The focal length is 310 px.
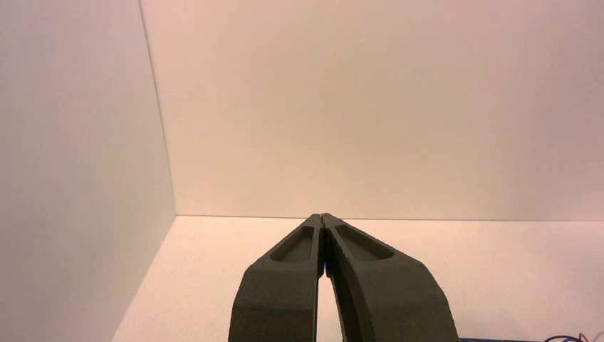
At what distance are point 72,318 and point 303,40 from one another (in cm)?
56.9

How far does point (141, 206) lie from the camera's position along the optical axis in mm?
585

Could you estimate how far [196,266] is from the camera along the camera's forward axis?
2.049 feet

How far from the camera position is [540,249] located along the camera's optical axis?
689 millimetres

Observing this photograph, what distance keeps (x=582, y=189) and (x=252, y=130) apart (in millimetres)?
796

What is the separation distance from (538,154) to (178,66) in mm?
795

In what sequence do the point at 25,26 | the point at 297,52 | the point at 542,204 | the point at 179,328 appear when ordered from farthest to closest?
1. the point at 542,204
2. the point at 297,52
3. the point at 179,328
4. the point at 25,26

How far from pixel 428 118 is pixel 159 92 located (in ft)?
1.820

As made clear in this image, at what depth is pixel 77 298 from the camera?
429 millimetres

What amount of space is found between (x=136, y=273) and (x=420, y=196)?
632 mm

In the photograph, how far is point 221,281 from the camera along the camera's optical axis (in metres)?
0.596

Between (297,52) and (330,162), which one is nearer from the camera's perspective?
(297,52)

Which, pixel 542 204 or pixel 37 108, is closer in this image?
pixel 37 108

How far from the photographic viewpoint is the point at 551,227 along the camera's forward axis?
0.752 metres

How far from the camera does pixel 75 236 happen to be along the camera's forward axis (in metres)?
0.419

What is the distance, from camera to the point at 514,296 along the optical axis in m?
0.581

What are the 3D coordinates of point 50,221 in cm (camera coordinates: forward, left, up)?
(37.8, 31.1, -6.2)

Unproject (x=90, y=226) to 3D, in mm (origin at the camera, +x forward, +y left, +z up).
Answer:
(448, 310, -80)

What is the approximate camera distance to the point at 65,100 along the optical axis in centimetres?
39.3

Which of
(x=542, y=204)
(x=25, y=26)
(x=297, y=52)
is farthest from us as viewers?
(x=542, y=204)

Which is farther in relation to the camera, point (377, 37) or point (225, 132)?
point (225, 132)

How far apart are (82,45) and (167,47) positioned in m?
0.175

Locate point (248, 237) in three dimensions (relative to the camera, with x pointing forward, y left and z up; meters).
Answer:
(0.701, 0.121, -0.149)
